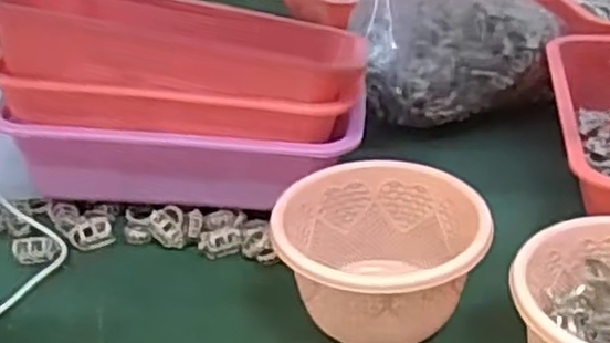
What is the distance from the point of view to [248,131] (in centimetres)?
67.4

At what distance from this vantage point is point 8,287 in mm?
630

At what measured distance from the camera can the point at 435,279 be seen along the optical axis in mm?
506

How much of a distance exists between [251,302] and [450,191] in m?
0.17

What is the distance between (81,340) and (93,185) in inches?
6.38

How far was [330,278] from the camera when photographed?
0.51 metres

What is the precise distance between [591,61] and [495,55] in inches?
4.36

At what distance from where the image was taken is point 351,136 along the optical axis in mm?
670

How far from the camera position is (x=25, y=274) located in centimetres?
64.3

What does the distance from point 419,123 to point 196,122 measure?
0.843ft

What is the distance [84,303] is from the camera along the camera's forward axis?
615 millimetres

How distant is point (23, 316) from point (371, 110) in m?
0.41

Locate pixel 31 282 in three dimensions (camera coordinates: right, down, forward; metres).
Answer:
(-0.212, 0.089, 0.635)

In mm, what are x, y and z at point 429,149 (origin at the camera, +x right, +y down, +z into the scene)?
(119, -20, 745)

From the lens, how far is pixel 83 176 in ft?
2.26

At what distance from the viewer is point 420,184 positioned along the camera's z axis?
1.978ft

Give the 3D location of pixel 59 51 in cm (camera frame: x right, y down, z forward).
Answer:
(-19.9, -9.6, 68.1)
